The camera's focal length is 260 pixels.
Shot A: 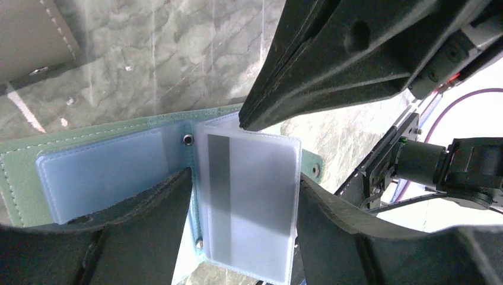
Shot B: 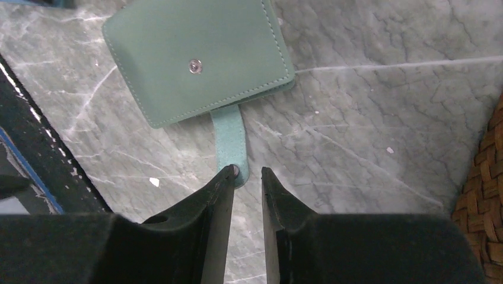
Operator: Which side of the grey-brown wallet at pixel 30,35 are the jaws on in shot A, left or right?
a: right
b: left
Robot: a
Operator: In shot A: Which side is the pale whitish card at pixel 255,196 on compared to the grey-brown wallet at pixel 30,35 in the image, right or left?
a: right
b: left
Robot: a
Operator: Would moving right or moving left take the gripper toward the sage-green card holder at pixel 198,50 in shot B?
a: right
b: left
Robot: b
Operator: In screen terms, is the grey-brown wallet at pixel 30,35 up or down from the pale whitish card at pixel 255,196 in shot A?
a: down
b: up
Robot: b
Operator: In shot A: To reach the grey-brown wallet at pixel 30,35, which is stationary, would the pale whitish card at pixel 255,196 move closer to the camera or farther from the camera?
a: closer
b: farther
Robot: a
